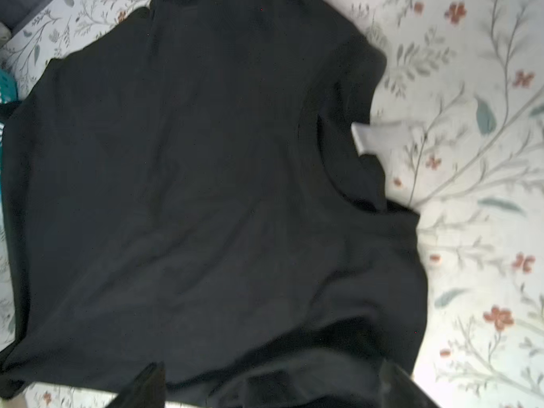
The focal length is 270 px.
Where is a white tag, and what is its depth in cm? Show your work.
Location: (380, 139)
Edges: (353, 139), (412, 138)
Apparent size = √((412 - 353)² + (139 - 138)²) = 59 px
Physical size ≈ 5.3 cm
Distance from the camera = focal length × physical size / apparent size = 270 × 5.3 / 59 = 24.3 cm
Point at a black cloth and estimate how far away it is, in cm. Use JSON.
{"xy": [213, 245], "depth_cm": 31.3}
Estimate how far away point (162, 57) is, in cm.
33.8
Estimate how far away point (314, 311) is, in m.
0.265
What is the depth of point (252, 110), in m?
0.303
